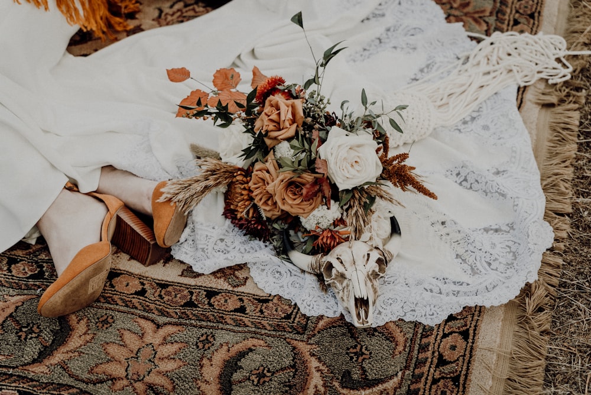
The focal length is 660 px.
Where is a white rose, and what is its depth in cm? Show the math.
Location: (350, 158)
Endpoints: (328, 137), (374, 180)
Span in the image = sqrt((374 - 328)^2 + (180 - 137)^2) = 63 px
Real span: about 8.1 cm
Depth = focal length * real span / span in the image = 660 * 8.1 / 63 = 84.9 cm
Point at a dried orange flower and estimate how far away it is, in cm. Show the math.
Location: (401, 172)
Endpoints: (378, 149), (436, 199)
Span in the image = sqrt((436 - 378)^2 + (199 - 149)^2) = 77 px
Real span: about 10.2 cm
Depth = focal length * real span / span in the image = 660 * 10.2 / 77 = 87.4 cm
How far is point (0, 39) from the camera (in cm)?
105.5
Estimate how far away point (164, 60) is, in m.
1.203
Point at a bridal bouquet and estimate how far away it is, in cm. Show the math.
Location: (296, 159)
Endpoints: (178, 107), (436, 197)
Span in the image = sqrt((436 - 178)^2 + (197 - 107)^2) = 273 px
Real span: about 37.8 cm
Depth = focal length * real span / span in the image = 660 * 37.8 / 273 = 91.4 cm
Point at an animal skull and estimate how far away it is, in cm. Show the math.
Location: (351, 271)
Endpoints: (291, 261), (383, 275)
Span in the image = sqrt((383 - 291)^2 + (275 - 261)^2) = 93 px
Real span: about 13.2 cm
Depth = focal length * real span / span in the image = 660 * 13.2 / 93 = 93.7 cm
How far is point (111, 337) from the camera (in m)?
0.972
